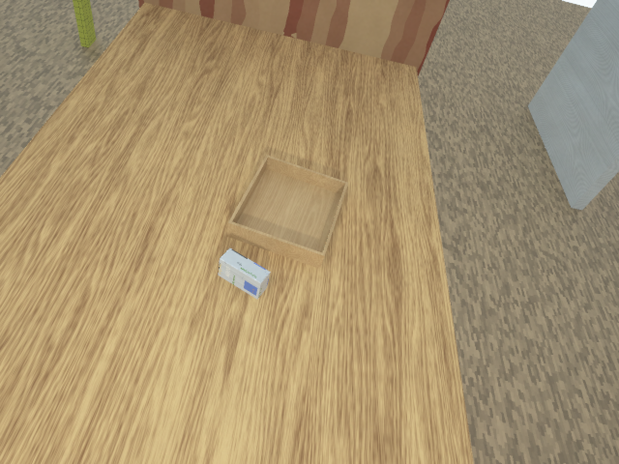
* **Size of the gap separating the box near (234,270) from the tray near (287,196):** 0.04 m
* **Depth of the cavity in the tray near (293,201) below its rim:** 0.02 m
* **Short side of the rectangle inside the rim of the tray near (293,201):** 0.11 m
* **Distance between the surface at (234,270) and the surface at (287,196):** 0.16 m
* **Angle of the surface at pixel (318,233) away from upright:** 90 deg
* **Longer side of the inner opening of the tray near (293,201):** 0.13 m
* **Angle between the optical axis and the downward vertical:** 42 deg
